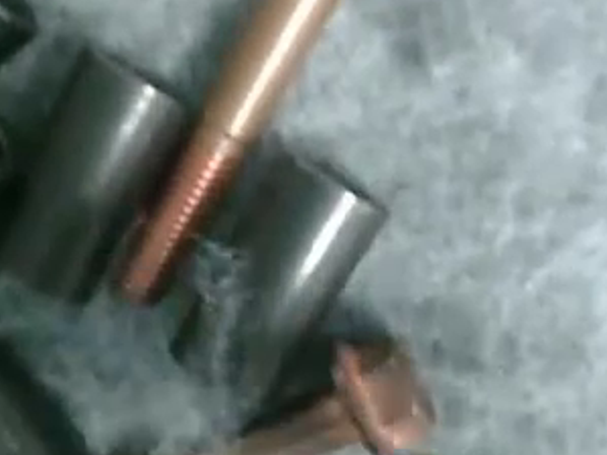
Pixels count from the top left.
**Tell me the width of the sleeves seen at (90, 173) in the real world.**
About 1.6 centimetres.

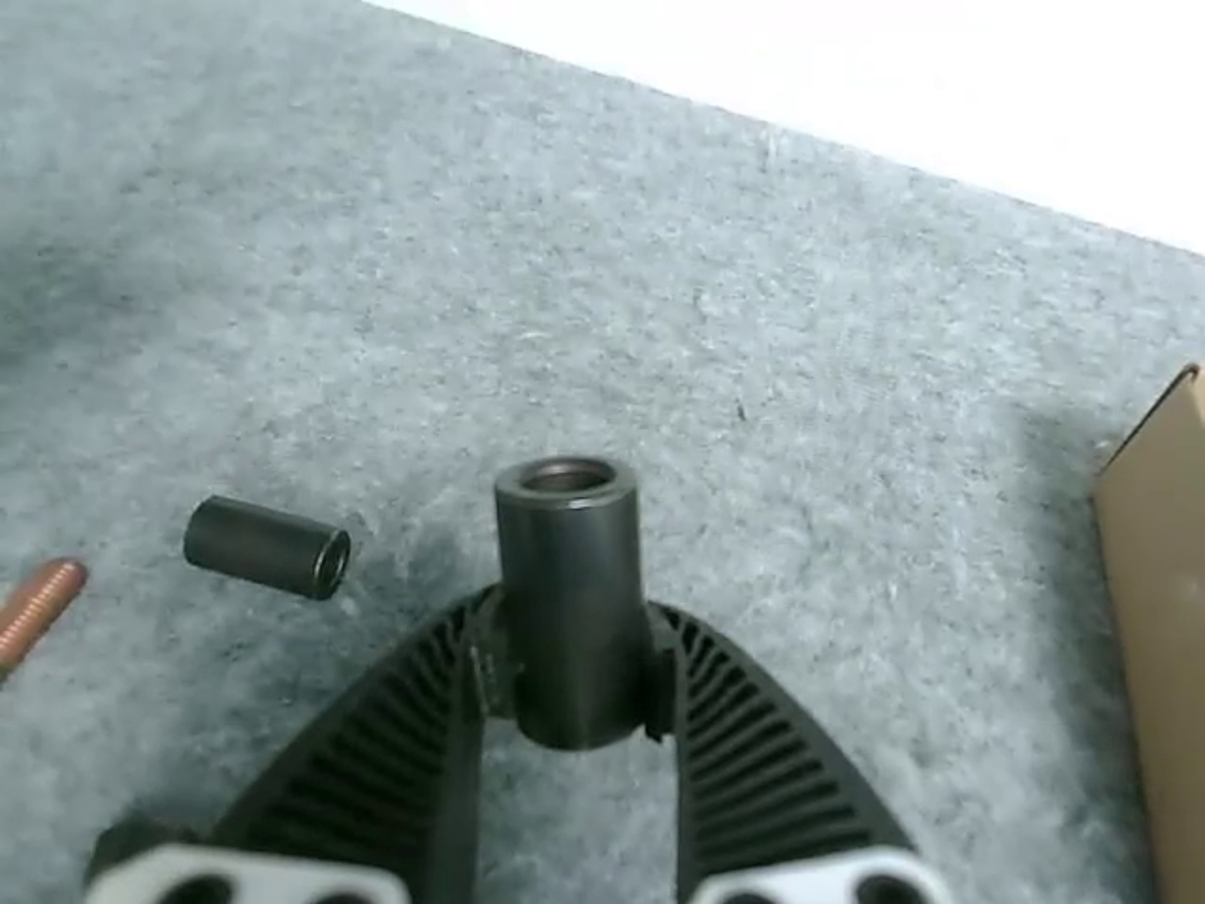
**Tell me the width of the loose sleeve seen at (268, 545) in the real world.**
About 1.7 centimetres.

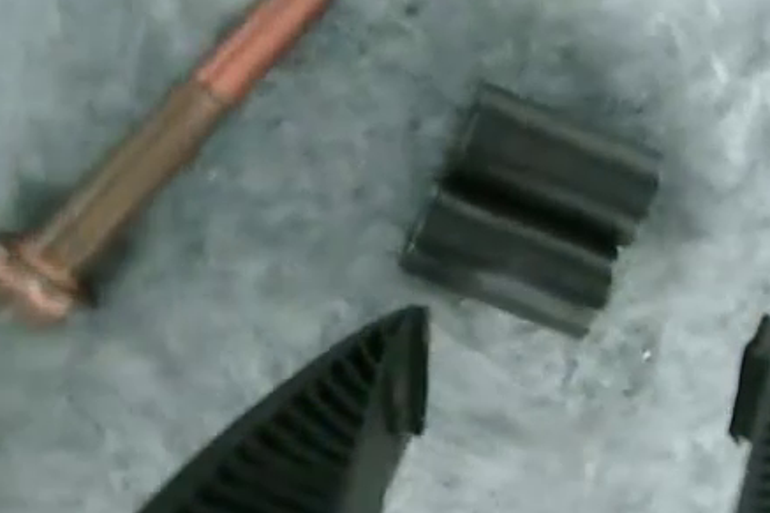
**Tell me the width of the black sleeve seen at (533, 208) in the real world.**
About 3.3 centimetres.

